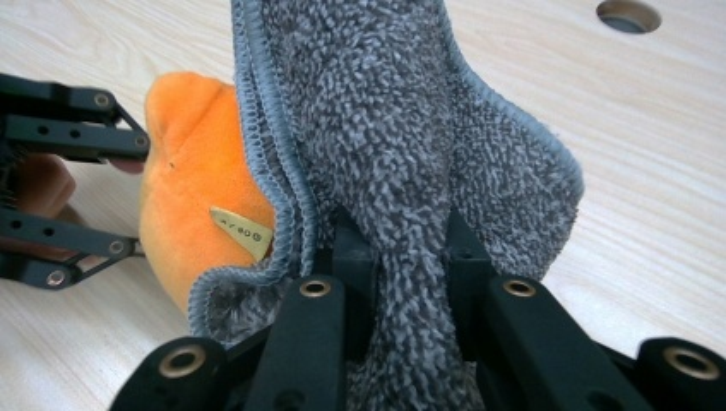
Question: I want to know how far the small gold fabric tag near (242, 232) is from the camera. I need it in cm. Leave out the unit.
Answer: 10.1

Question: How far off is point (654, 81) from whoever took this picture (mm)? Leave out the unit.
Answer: 273

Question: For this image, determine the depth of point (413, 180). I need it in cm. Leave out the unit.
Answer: 7.9

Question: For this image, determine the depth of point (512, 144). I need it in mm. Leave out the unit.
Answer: 109

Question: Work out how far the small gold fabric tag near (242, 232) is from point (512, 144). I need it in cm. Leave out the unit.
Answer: 8.1

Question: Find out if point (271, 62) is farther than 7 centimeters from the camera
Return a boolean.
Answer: True

